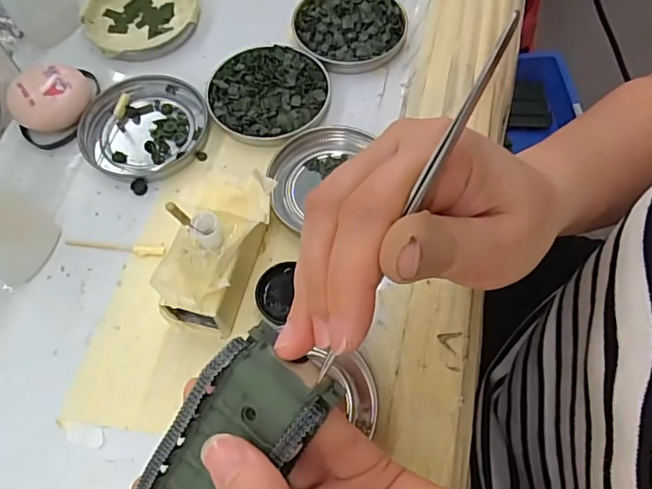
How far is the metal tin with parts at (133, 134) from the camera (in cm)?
32.3
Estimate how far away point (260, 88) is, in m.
0.324
